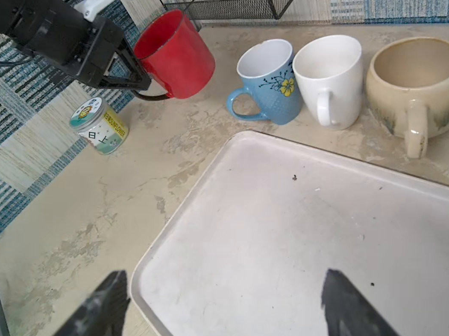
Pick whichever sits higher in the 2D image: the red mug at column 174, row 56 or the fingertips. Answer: the red mug at column 174, row 56
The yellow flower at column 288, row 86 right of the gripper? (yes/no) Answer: yes
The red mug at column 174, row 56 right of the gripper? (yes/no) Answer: no
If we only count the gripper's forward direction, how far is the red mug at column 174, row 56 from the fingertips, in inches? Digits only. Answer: 12
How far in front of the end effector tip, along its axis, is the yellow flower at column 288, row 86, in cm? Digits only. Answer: 32
